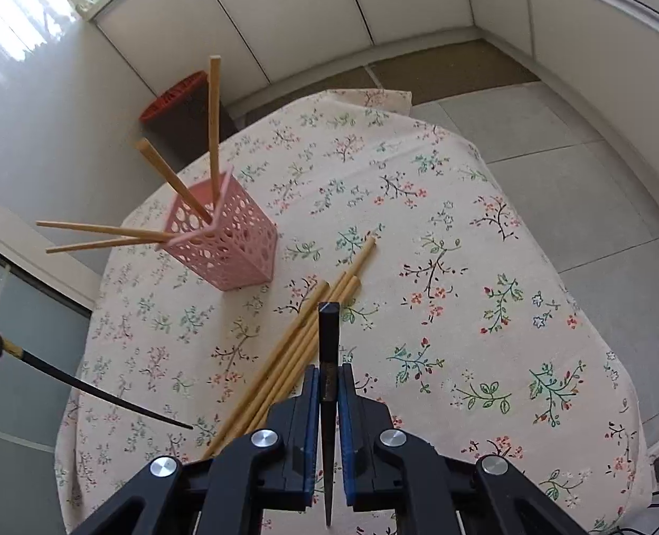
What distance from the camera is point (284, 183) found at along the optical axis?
408 millimetres

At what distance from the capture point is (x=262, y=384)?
0.898ft

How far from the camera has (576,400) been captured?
0.169 metres

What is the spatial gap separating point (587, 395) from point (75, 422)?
60.8 cm

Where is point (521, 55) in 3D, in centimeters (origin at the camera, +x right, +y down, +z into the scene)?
(60.4, -69.4, 73.8)

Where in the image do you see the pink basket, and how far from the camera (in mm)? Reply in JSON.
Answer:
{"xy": [228, 243], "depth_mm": 275}

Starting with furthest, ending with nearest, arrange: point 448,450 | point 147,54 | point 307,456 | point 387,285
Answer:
1. point 147,54
2. point 387,285
3. point 448,450
4. point 307,456

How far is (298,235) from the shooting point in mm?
349

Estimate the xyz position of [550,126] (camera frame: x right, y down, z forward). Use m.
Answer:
(0.554, -0.371, 0.628)

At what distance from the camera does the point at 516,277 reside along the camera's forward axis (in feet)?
0.774

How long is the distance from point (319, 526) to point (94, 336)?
0.448 m

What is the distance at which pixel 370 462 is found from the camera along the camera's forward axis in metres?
0.065

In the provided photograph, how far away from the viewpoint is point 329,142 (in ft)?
1.385

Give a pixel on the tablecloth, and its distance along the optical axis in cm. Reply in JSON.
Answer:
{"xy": [440, 200], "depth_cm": 30.4}

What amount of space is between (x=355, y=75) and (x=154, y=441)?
120.9 cm

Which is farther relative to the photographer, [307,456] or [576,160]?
[576,160]

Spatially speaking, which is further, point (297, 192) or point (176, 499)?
point (297, 192)

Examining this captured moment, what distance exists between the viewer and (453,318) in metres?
0.241

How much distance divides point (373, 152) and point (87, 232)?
67.2 cm
